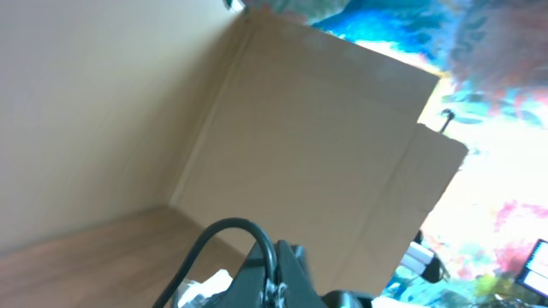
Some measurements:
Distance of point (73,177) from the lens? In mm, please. ~648 mm
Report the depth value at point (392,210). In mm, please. ~823 mm
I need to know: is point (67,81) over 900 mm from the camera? no
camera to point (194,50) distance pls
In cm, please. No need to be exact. ~83 cm
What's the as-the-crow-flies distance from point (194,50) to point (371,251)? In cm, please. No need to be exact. ~81 cm
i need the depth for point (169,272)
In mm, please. ~735 mm
